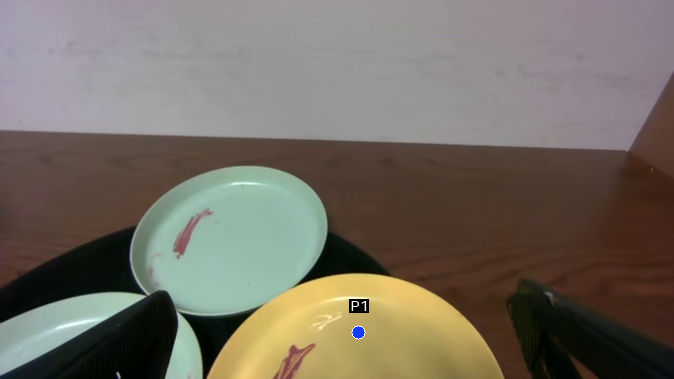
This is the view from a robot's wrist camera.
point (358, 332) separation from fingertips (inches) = 6.8
